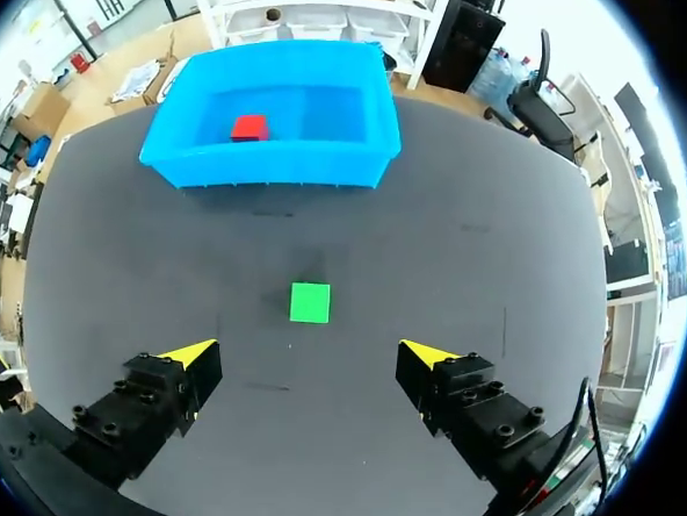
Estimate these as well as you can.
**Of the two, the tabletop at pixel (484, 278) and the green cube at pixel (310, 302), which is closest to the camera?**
The green cube

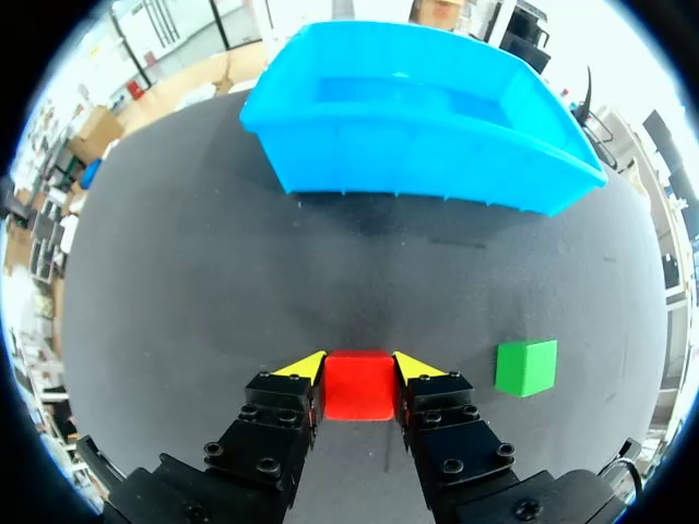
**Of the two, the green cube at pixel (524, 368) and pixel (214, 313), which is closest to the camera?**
The green cube at pixel (524, 368)

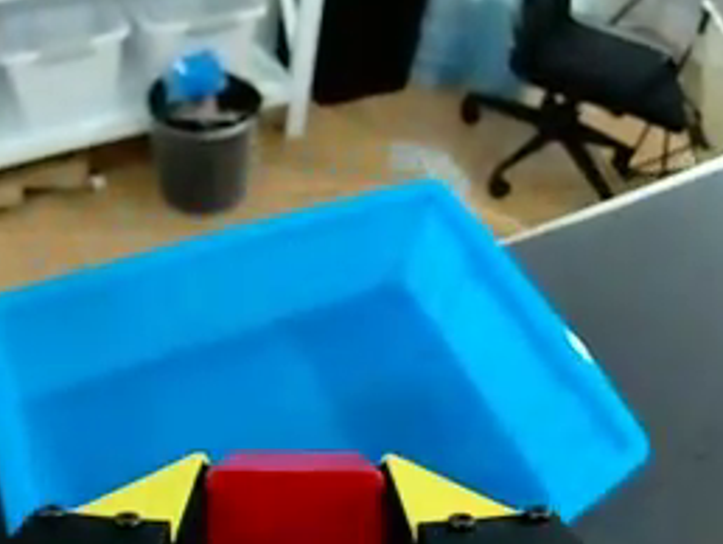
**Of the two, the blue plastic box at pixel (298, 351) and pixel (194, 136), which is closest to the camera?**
The blue plastic box at pixel (298, 351)

